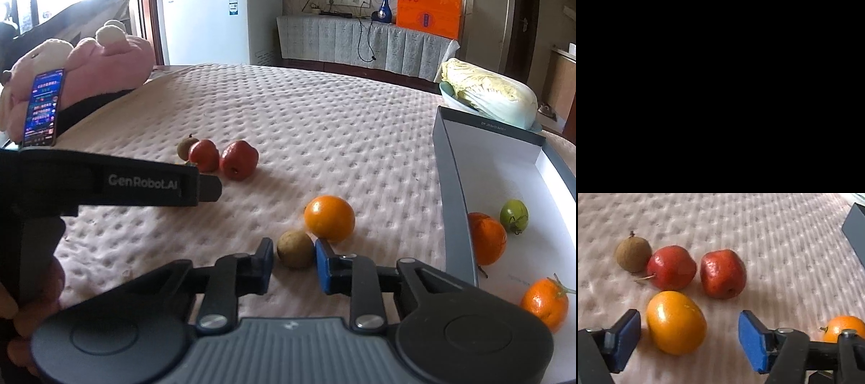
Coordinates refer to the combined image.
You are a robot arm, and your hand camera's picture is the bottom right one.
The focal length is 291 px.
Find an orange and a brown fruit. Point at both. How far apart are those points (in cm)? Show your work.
Orange: pixel (676, 322), depth ~ 15.1 cm
Brown fruit: pixel (633, 253), depth ~ 19.5 cm
Offset in the image plane ~ 4.8 cm
Depth offset = 19.5 - 15.1 = 4.4 cm
Straight-line distance = sqrt(offset in the image plane**2 + depth offset**2) = sqrt(4.8**2 + 4.4**2) = 6.5 cm
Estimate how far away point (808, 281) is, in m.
0.250
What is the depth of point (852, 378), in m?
0.064
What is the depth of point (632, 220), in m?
0.254
